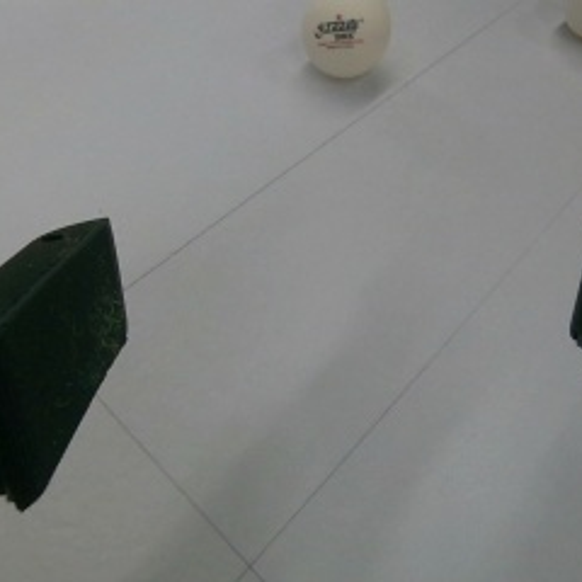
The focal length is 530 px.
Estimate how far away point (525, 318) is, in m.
0.18
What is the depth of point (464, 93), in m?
0.24
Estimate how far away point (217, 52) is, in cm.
25.0
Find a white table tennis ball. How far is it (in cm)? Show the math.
Pixel: (345, 27)
Opposite edges: (304, 38), (386, 38)
Apparent size = 386 - 304 = 82 px
True size ≈ 3.5 cm
Depth = focal length * true size / apparent size = 530 * 3.5 / 82 = 22.6 cm
